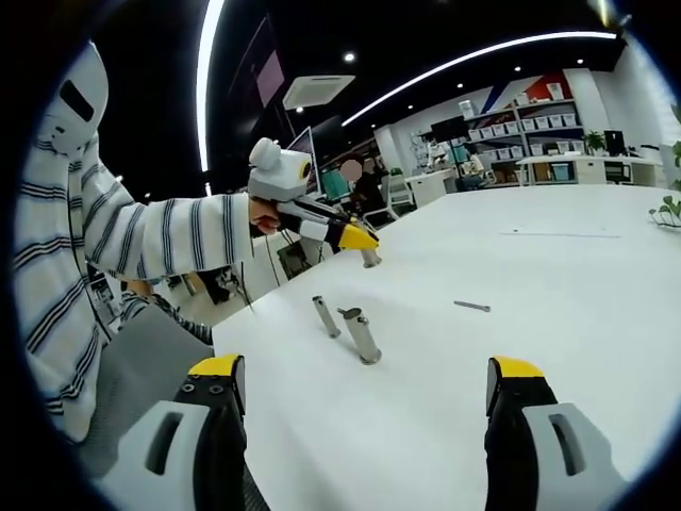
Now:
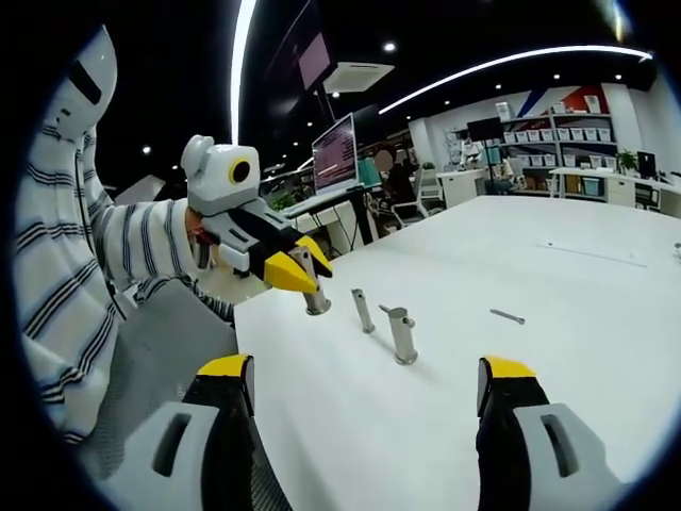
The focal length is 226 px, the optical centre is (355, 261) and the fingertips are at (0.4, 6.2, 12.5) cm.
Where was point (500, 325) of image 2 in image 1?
[465, 316]
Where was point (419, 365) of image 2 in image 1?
[383, 363]
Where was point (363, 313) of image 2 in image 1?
[326, 319]
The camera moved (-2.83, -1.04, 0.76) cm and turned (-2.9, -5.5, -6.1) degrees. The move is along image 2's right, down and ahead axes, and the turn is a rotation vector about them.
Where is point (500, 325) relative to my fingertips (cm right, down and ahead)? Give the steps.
Match in image 1: (465, 316)
Lens distortion: too large to triangulate
Estimated depth ≈ 22.7 cm
Right of the camera ≈ 17.7 cm
Down from the camera ≈ 7.9 cm
Offset = (right, down, depth) − fingertips = (17.7, 7.9, 22.7) − (0.4, 6.2, 12.5) = (17.3, 1.7, 10.2) cm
If I closed now, would that point be between the fingertips? no
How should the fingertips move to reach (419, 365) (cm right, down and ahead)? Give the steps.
Match in image 1: (383, 363)
Lens distortion: too large to triangulate
Estimated depth ≈ 21.8 cm
Right of the camera ≈ 6.9 cm
Down from the camera ≈ 11.2 cm
Offset = (right, down, depth) − fingertips = (6.9, 11.2, 21.8) − (0.4, 6.2, 12.5) = (6.5, 5.0, 9.3) cm
If I closed now, would that point be between the fingertips? no
